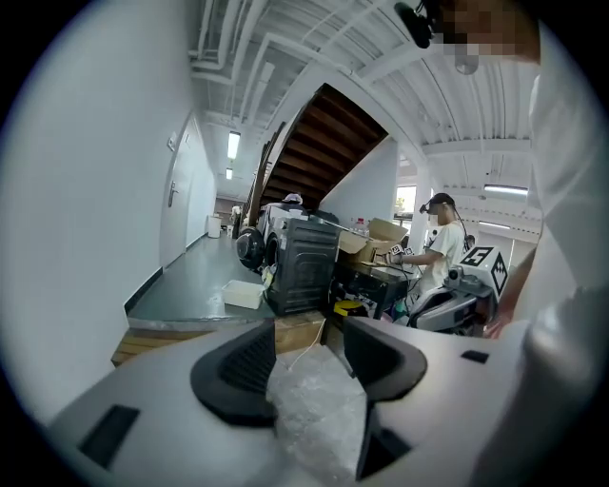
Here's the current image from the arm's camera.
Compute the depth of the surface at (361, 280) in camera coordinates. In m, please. Close to 0.96m.
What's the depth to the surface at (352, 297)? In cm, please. 157cm or so.
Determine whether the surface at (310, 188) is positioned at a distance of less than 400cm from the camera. Yes.
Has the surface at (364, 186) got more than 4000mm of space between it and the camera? No.
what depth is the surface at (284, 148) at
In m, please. Depth: 1.91m.
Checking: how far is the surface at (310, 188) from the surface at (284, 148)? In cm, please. Straight line: 115cm.
